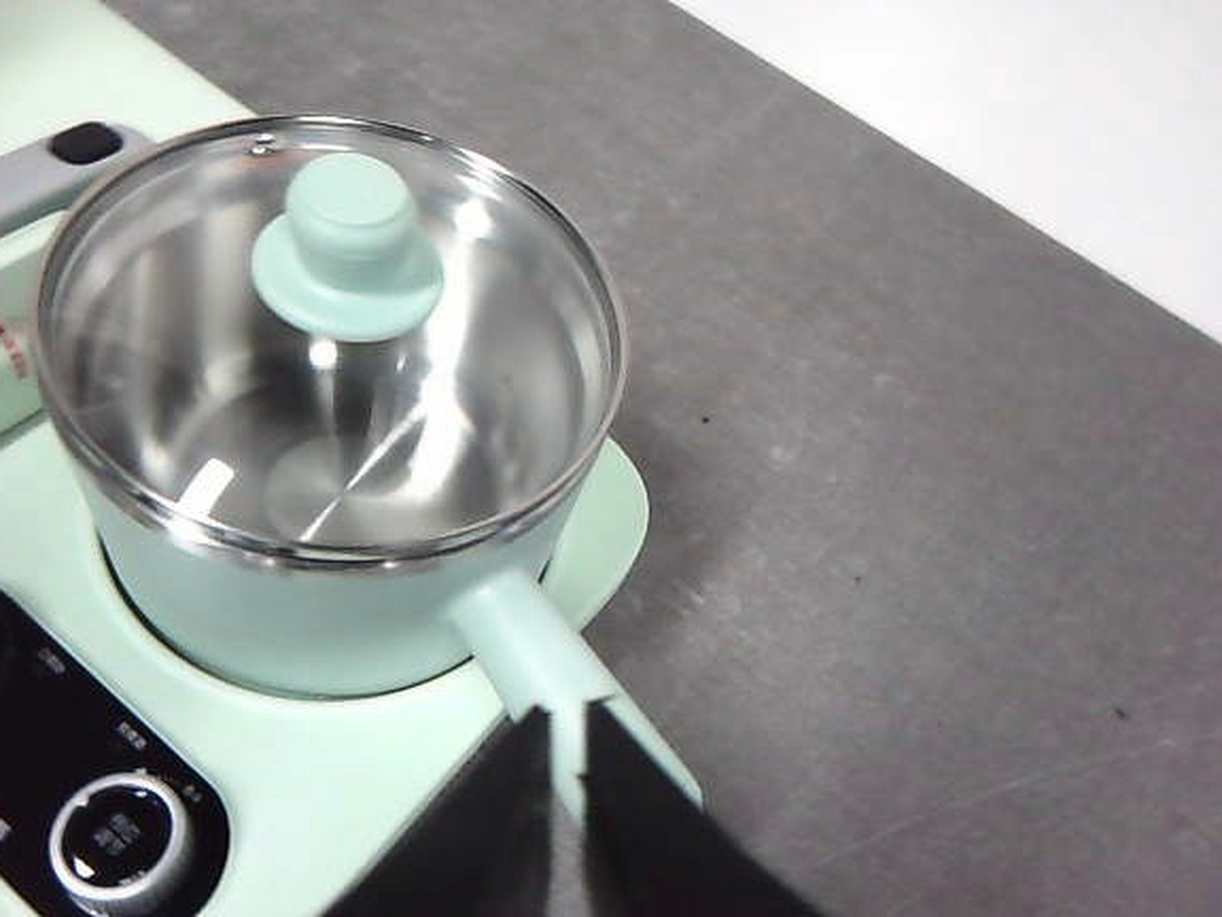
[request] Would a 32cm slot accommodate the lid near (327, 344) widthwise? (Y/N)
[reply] Y
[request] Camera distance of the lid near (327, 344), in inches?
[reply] ~10.1in
